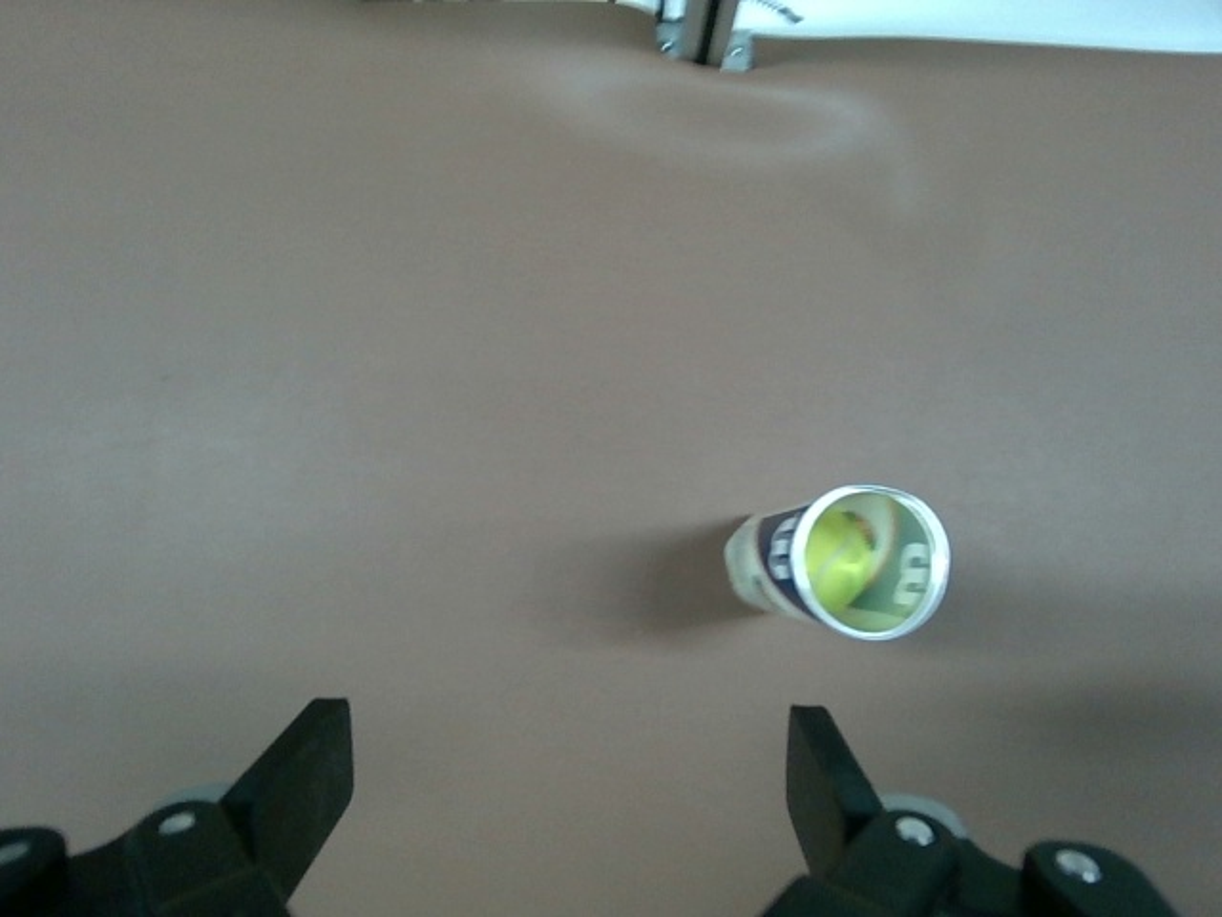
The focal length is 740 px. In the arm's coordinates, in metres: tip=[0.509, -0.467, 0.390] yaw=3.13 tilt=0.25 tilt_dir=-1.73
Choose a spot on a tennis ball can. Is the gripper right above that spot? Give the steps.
Tennis ball can: pixel (854, 562)
Spot straight below the gripper: (587, 633)
Offset right in the image ≈ 0.157 m
Offset up in the image ≈ 0.045 m
Image right, in the arm's axes = (cos(yaw), sin(yaw)) = (cos(3.13), sin(3.13)) = (-1.000, 0.012)
Image up, in the arm's axes = (-sin(yaw), cos(yaw)) = (-0.012, -1.000)
Move = offset right × image right + offset up × image up = 0.157 × (-1.000, 0.012) + 0.045 × (-0.012, -1.000) = (-0.158, -0.043) m
New position = tip + move = (0.509, -0.467) + (-0.158, -0.043) = (0.351, -0.510) m
Distance to move = √((-0.158)² + (-0.043)²) = 0.164 m
Lined up (within 0.02 m)? 0.164 ≥ 0.02, so no
